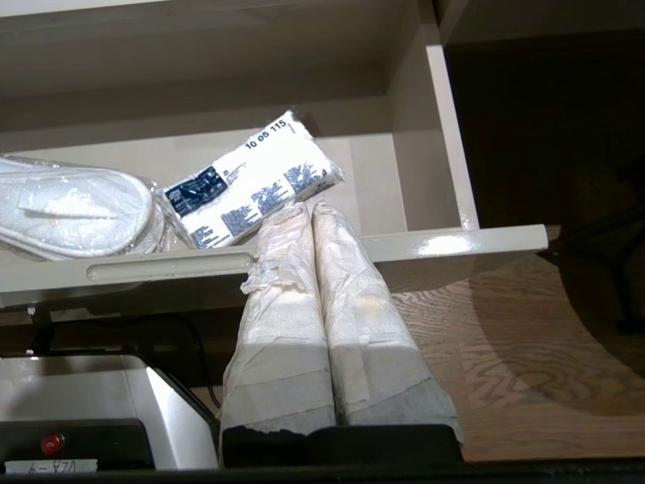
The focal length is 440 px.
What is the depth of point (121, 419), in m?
0.612
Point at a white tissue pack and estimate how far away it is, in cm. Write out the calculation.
Pixel: (278, 170)
Opposite edges: (183, 228), (316, 144)
Span in the image = √((316 - 183)² + (228 - 144)²) = 157 px
Physical span ≈ 18.2 cm
Distance = focal length × physical span / span in the image = 440 × 18.2 / 157 = 51.0 cm
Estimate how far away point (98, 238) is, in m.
0.483
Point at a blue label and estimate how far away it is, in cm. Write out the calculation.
Pixel: (191, 193)
Opposite edges: (172, 205), (221, 178)
Span in the image = √((221 - 172)² + (205 - 178)²) = 56 px
Physical span ≈ 6.4 cm
Distance = focal length × physical span / span in the image = 440 × 6.4 / 56 = 50.3 cm
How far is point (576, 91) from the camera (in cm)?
102.2
